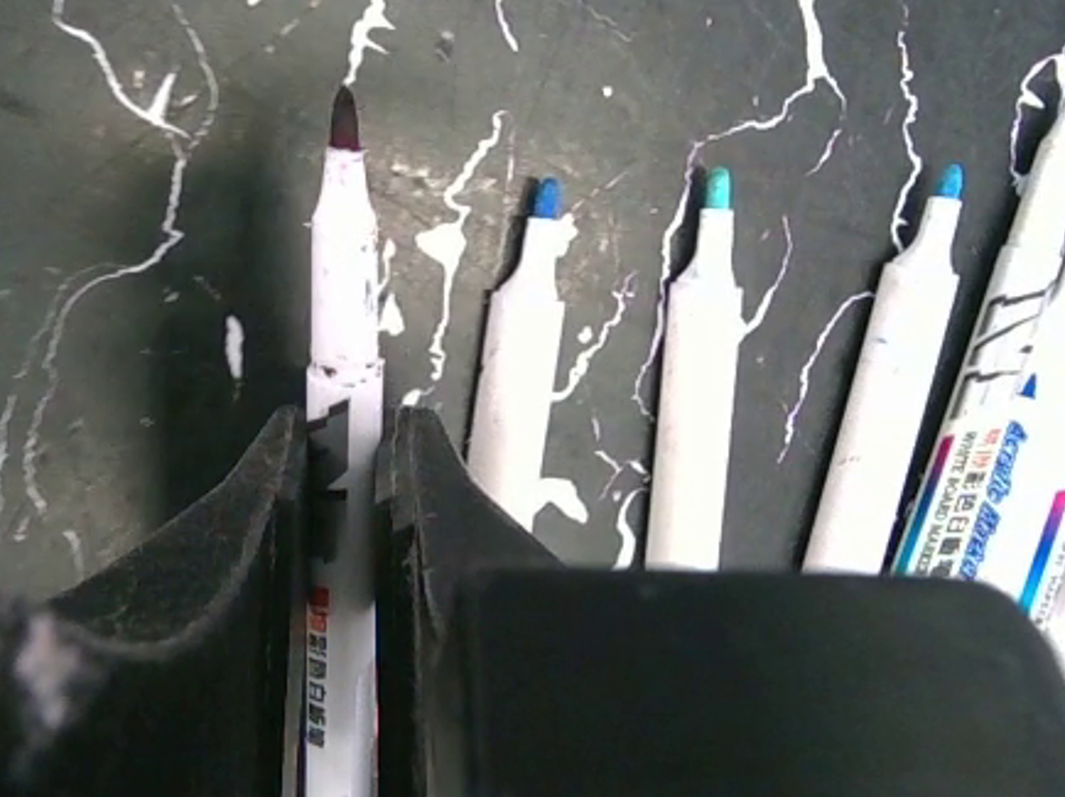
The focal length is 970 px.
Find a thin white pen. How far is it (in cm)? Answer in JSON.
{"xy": [914, 295], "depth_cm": 17.4}
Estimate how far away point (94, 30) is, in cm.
15.2
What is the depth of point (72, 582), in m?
0.163
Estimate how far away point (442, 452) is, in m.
0.119
